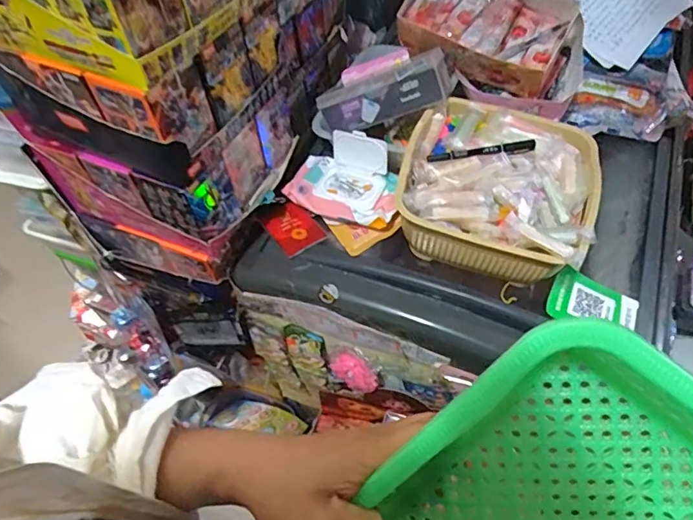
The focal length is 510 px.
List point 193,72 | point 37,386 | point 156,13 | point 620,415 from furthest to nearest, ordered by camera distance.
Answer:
point 193,72 → point 156,13 → point 37,386 → point 620,415

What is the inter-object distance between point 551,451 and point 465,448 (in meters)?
0.05

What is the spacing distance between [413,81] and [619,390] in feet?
1.59

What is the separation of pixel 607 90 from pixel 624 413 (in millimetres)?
664

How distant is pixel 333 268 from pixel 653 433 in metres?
0.44

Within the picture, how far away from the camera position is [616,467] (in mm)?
304

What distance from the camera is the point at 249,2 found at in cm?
52.7

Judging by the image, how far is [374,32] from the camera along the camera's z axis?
0.96 m

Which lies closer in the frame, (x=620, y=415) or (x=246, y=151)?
(x=620, y=415)

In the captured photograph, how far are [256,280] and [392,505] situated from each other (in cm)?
39.6

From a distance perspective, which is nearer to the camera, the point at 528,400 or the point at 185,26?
the point at 528,400

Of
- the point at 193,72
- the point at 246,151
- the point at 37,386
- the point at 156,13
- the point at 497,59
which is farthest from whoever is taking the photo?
the point at 497,59

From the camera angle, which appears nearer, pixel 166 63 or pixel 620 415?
pixel 620 415

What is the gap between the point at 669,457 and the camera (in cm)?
29.3

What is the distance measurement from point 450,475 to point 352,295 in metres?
0.34

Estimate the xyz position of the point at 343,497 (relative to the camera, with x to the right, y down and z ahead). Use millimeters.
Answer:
(-1, 128, 277)

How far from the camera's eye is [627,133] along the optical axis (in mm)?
799

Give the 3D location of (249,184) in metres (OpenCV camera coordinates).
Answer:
(-0.126, -0.099, 0.681)

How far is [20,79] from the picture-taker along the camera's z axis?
20.87 inches

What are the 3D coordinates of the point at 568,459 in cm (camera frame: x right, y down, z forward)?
(13.9, 12.5, 31.1)

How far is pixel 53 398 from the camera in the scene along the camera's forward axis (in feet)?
1.14

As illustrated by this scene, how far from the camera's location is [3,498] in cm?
23.0

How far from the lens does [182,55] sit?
1.571 feet
